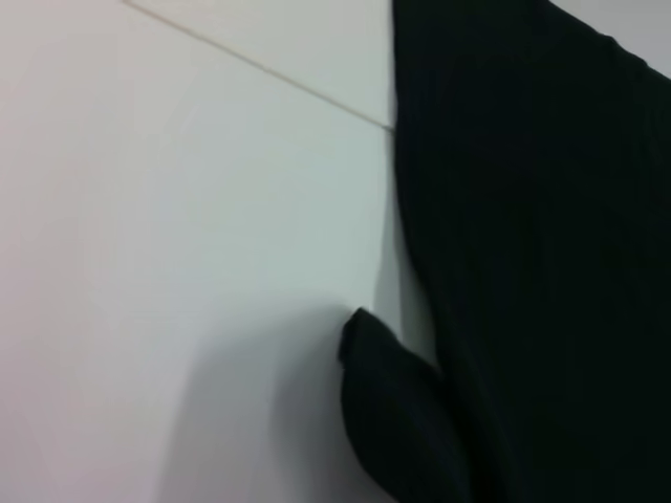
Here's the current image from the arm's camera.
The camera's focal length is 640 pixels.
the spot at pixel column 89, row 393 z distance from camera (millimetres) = 214
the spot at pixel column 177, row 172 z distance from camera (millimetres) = 275
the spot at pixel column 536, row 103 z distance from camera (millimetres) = 466
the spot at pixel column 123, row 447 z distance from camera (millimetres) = 211
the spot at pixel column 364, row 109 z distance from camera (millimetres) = 363
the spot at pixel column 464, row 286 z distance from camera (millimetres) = 331
